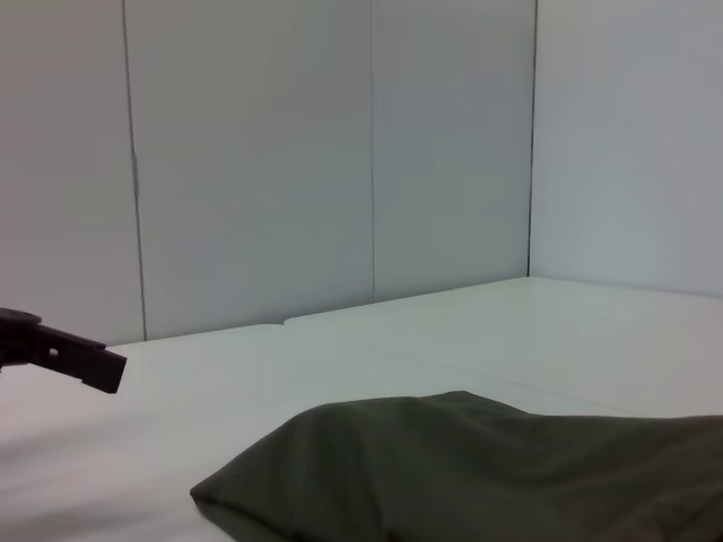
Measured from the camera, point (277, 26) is 93 centimetres away.
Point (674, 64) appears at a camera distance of 109 centimetres.
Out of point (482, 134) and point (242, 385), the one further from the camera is point (482, 134).
